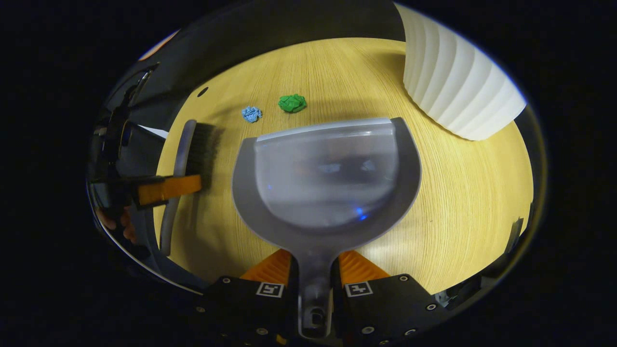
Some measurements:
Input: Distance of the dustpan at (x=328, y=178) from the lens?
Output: 168 millimetres
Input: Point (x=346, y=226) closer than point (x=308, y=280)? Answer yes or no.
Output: no
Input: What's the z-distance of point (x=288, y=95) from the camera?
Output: 238 millimetres
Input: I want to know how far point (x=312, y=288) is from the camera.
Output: 90 millimetres
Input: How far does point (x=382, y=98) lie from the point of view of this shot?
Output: 189 millimetres
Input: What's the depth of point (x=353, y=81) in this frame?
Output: 212 millimetres
